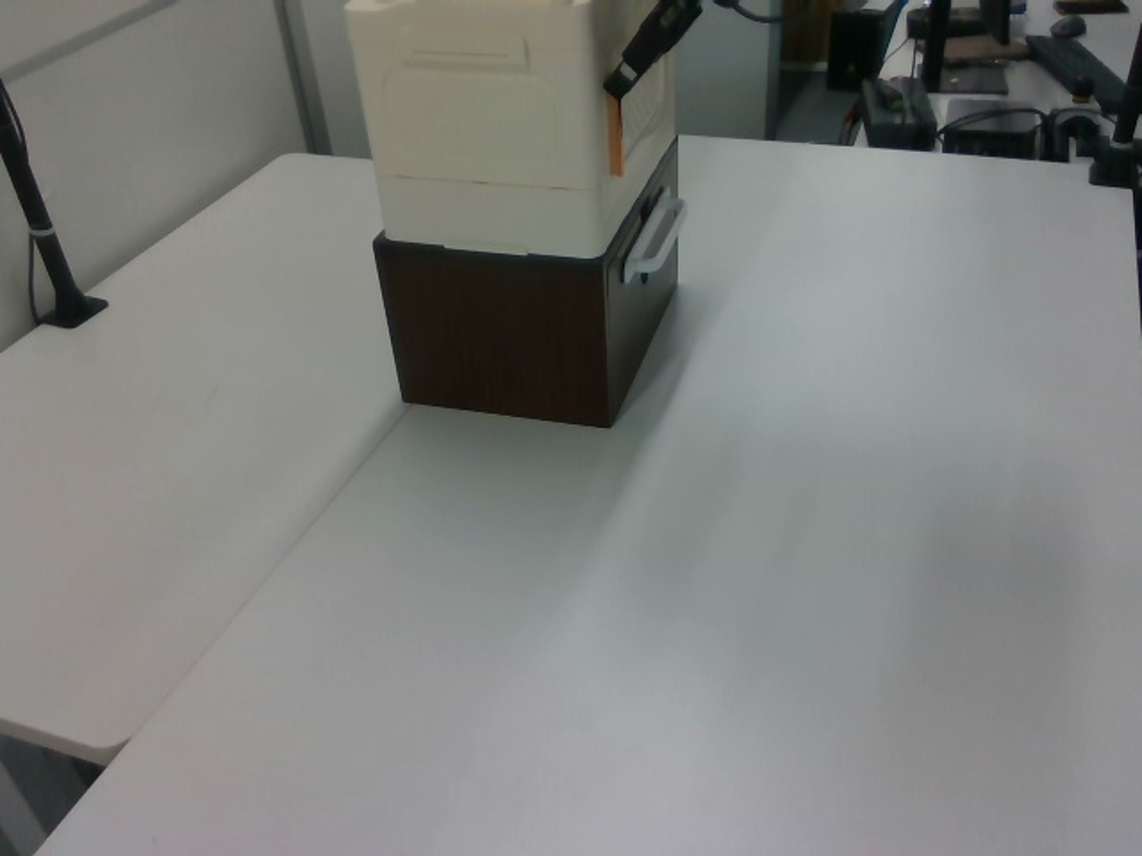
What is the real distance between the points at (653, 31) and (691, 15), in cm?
5.0
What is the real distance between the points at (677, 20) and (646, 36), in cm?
3.2
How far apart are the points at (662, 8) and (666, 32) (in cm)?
3.7
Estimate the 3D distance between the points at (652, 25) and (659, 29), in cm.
0.7
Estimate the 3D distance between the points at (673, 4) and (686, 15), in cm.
1.4
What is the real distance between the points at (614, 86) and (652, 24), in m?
0.085
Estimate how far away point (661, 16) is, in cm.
94.6
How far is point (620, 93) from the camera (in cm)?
103.2
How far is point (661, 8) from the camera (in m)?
0.982
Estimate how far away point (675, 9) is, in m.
0.956
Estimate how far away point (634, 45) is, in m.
0.977
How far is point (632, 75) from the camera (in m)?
1.014
